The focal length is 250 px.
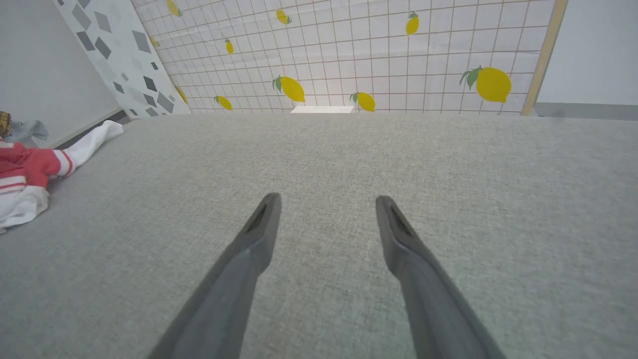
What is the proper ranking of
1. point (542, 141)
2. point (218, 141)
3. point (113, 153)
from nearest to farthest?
point (542, 141), point (218, 141), point (113, 153)

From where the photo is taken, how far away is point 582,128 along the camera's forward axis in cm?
18.6

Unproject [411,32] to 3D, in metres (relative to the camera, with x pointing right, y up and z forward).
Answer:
(0.234, 0.368, 0.608)

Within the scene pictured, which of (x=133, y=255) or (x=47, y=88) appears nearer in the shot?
(x=133, y=255)

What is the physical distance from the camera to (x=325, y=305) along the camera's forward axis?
4.28 inches

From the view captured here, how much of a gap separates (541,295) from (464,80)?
67.8 cm

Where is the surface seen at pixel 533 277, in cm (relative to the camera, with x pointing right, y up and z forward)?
(9.3, -4.3, 10.2)

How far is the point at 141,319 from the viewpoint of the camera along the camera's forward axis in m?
0.118

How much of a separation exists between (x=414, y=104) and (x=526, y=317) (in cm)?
71.7

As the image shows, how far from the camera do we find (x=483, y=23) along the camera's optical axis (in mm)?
538

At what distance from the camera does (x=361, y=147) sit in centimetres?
21.1

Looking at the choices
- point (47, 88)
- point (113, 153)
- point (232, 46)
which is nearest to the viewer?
point (113, 153)

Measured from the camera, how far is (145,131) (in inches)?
13.79

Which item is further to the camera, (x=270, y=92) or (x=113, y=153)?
(x=270, y=92)

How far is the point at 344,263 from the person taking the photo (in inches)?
4.87

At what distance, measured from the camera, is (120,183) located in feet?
0.766

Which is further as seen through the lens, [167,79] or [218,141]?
[167,79]

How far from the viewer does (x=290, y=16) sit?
69.5cm

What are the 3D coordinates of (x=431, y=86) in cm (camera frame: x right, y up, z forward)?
(31.3, 25.5, 67.0)

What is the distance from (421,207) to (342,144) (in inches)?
3.81

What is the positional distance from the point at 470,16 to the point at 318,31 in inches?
15.01

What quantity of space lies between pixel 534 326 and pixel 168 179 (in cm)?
26.2

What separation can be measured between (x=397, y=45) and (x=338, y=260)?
675 mm
